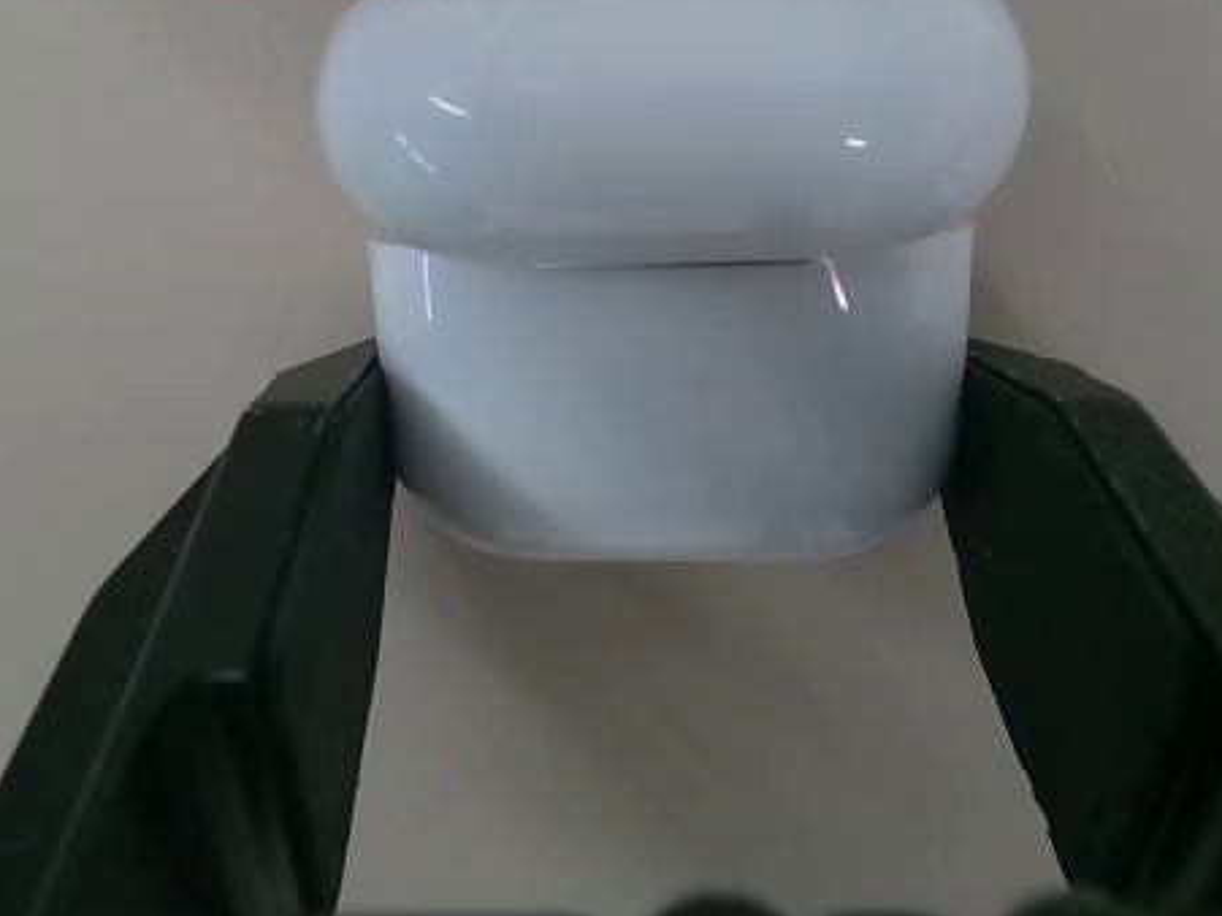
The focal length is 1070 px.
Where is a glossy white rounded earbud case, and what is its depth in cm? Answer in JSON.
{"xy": [670, 199], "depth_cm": 7.2}
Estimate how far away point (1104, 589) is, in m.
0.067
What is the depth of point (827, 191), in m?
0.070
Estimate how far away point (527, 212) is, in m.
0.073
